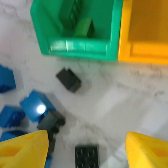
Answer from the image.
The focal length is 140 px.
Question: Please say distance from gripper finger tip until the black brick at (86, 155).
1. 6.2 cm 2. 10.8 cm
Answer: 2

